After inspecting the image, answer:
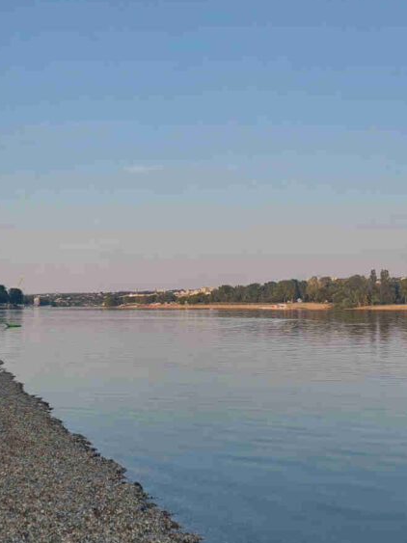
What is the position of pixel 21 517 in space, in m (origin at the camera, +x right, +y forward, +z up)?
(-3.36, 11.10, -4.56)

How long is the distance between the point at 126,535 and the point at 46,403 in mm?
18691

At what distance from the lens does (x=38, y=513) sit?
1149 centimetres

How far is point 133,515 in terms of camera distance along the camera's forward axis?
1263 cm

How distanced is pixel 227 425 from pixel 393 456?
268 inches

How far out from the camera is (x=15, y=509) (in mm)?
11500

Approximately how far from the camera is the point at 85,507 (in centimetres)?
1249

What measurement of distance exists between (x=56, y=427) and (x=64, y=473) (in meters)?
6.95

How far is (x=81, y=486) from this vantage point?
1418cm

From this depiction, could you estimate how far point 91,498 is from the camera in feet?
43.8

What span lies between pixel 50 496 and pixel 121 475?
3.82m

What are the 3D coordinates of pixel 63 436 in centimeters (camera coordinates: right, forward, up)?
(-467, 2035, -551)

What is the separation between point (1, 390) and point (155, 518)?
18.3m

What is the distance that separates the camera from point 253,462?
1919 cm

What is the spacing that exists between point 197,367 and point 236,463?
91.8 ft

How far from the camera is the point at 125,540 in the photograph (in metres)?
10.8

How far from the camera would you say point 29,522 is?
35.8ft

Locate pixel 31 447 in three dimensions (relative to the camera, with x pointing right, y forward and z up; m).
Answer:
(-4.97, 17.55, -5.08)
